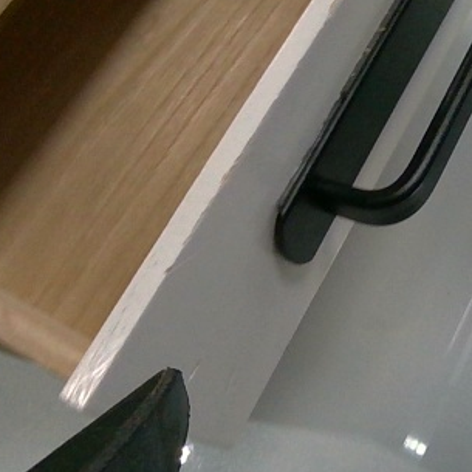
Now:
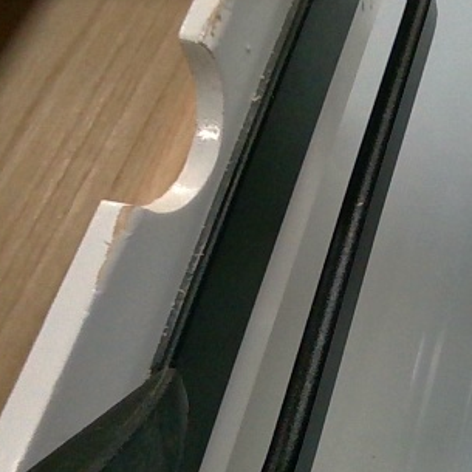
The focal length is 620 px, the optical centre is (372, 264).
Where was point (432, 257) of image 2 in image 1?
out of view
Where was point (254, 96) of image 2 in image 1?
out of view
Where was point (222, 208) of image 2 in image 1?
[401, 2]
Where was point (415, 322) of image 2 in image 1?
out of view
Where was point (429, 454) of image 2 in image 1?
out of view
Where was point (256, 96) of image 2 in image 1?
out of view
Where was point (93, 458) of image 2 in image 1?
on the gripper
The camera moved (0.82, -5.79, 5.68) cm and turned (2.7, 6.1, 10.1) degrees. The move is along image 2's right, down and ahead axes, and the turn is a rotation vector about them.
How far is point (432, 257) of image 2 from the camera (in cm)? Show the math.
Same point in image 1: out of view, so can't triangulate
Depth by eye ≈ 32.8 cm
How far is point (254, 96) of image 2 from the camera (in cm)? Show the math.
Same point in image 1: out of view, so can't triangulate
Depth by eye ≈ 14.7 cm
